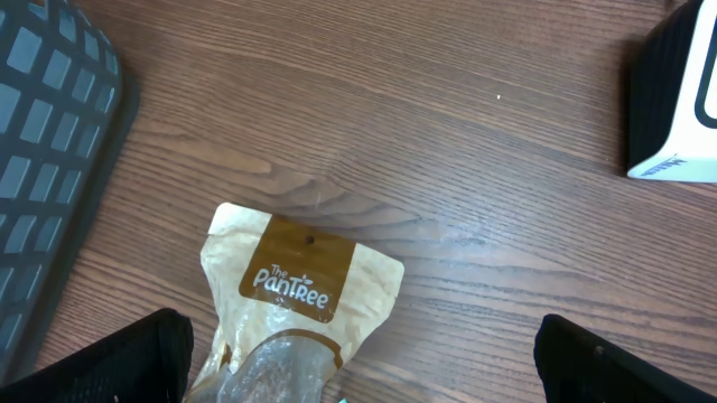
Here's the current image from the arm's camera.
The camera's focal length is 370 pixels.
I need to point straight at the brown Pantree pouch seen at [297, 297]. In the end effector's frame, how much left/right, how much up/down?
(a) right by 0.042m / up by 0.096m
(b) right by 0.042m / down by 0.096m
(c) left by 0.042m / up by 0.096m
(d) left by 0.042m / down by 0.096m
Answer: (d) left by 0.042m / down by 0.096m
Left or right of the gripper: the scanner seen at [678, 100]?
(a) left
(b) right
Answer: (b) right
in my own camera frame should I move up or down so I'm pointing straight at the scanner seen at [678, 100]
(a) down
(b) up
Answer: (b) up
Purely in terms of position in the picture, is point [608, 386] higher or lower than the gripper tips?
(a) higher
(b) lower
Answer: (b) lower
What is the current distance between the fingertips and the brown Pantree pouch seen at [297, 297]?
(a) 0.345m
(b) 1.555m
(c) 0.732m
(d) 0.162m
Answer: (d) 0.162m
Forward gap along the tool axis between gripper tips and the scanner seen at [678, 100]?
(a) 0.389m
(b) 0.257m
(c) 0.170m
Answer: (c) 0.170m
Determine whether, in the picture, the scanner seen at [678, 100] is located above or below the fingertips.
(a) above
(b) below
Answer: (a) above
